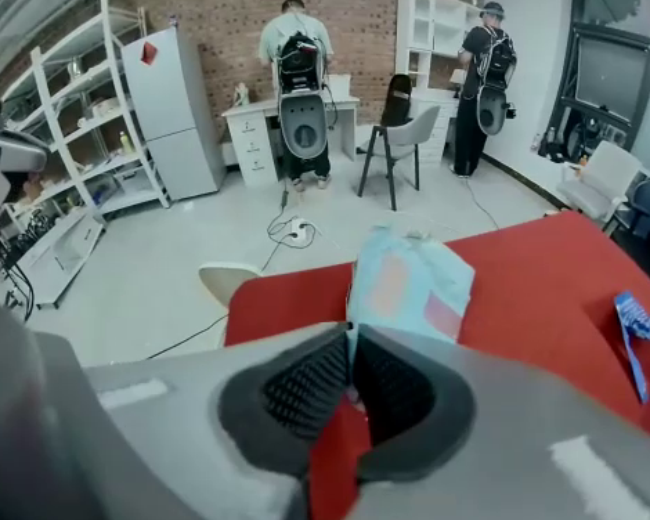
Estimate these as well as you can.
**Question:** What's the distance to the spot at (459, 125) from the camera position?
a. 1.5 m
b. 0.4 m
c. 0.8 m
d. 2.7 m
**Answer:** a

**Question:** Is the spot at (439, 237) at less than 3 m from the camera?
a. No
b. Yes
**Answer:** b

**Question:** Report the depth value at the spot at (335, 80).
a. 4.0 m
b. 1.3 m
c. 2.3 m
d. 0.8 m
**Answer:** b

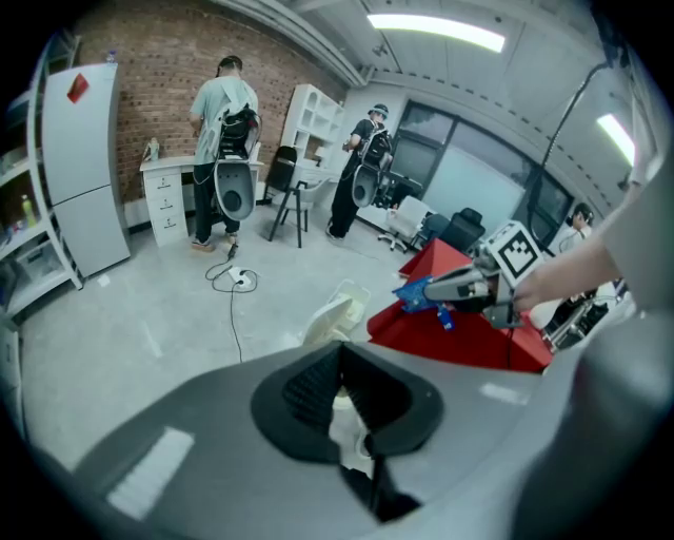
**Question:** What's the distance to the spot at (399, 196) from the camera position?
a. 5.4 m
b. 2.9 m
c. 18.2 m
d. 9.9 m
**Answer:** b

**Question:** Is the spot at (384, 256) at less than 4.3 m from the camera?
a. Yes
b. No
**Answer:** a

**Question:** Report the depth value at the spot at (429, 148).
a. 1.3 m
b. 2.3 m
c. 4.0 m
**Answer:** b

